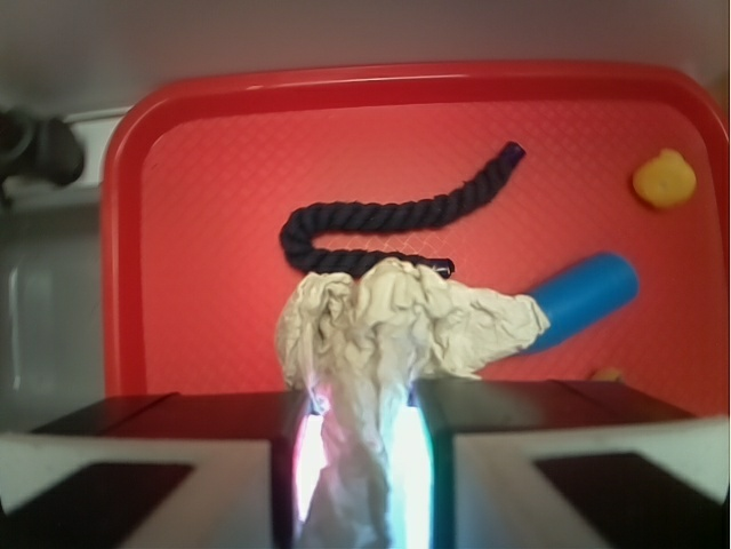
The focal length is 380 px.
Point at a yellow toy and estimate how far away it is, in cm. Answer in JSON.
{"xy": [664, 178], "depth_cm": 22.2}
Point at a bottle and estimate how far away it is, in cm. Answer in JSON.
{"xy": [583, 299], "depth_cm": 20.8}
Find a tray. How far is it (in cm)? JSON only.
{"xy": [206, 206], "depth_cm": 24.3}
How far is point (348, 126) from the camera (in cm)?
24.6
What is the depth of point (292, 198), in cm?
24.3
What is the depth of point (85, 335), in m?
0.262
